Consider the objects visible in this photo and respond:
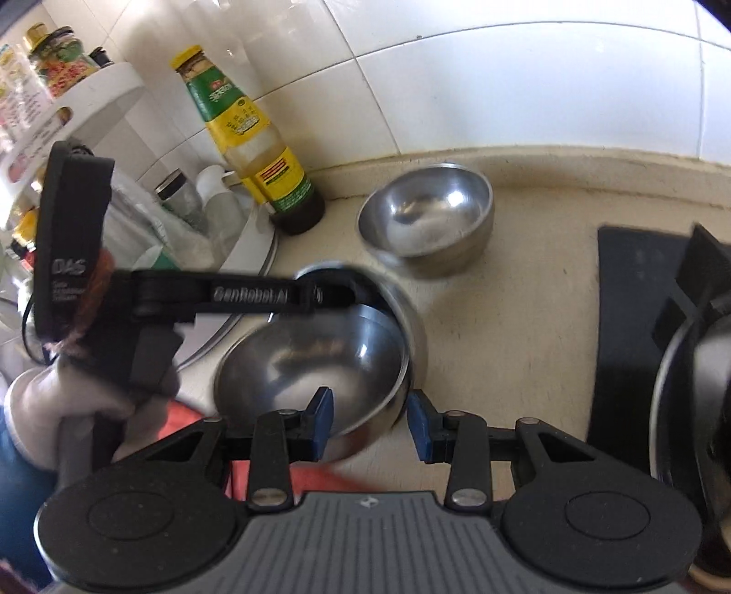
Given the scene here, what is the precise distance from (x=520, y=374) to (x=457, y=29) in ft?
0.92

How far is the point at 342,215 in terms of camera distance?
396 millimetres

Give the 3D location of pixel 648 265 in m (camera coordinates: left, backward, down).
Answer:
(-0.217, -0.196, -0.040)

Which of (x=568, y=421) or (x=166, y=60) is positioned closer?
(x=568, y=421)

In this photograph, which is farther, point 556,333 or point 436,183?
point 436,183

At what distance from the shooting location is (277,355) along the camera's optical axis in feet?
0.63

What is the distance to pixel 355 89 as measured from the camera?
29.2cm

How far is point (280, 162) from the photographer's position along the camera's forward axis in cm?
34.0

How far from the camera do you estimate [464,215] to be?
264 mm

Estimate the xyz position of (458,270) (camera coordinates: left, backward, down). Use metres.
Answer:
(-0.067, -0.249, -0.035)

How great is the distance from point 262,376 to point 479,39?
30.7 cm

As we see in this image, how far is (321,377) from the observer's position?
0.19m

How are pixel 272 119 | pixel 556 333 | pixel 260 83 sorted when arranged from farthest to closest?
pixel 272 119 > pixel 260 83 > pixel 556 333

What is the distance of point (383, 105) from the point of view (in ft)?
0.98

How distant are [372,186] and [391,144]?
0.06 meters

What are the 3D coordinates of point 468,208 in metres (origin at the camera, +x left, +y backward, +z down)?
(-0.081, -0.259, -0.087)

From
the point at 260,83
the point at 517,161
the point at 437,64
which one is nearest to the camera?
the point at 437,64

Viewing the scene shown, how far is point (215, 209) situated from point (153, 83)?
243 millimetres

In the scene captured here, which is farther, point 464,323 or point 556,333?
point 464,323

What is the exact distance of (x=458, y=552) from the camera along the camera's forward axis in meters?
0.04

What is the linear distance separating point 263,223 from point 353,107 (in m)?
0.17

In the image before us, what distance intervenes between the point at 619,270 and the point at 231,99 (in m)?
0.39

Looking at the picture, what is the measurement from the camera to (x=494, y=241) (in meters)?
0.28
